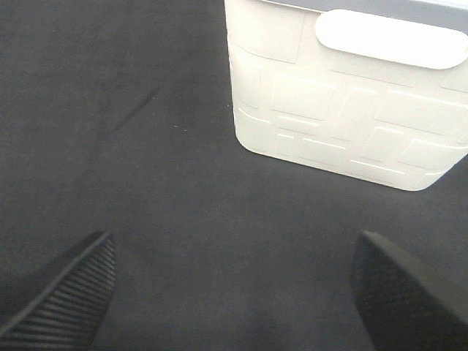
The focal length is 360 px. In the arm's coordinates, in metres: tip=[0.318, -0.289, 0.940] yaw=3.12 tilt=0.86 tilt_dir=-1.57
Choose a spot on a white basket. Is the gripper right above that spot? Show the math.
White basket: at (344, 123)
Going straight down, the gripper lands at: (235, 319)
Offset right in the image ≈ 0.092 m
Offset up in the image ≈ 0.144 m
Image right, in the arm's axes = (cos(yaw), sin(yaw)) = (cos(3.12), sin(3.12)) = (-1.000, 0.022)
Image up, in the arm's axes = (-sin(yaw), cos(yaw)) = (-0.022, -1.000)
Move = offset right × image right + offset up × image up = 0.092 × (-1.000, 0.022) + 0.144 × (-0.022, -1.000) = (-0.095, -0.142) m
Target = tip + move = (0.318, -0.289) + (-0.095, -0.142) = (0.223, -0.431) m
Length of the move = √((-0.095)² + (-0.142)²) = 0.171 m
Lined up (within 0.02 m)? 0.171 ≥ 0.02, so no
